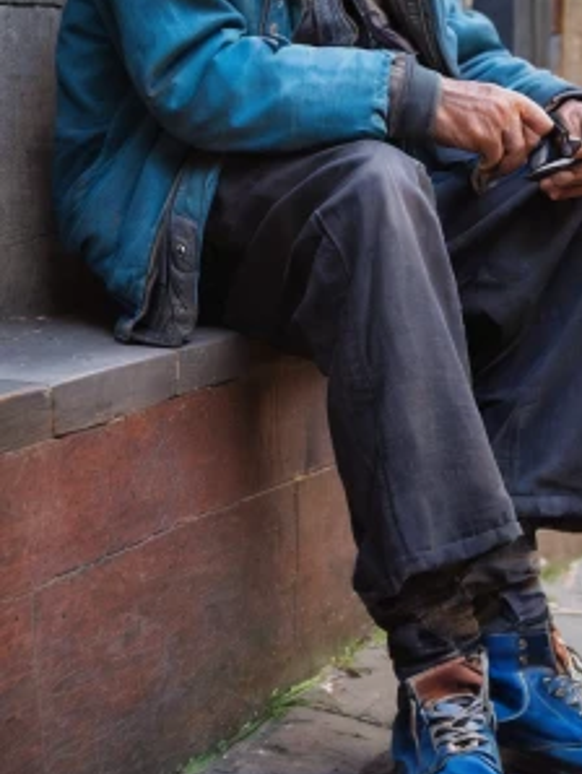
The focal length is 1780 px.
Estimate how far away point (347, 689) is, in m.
3.328
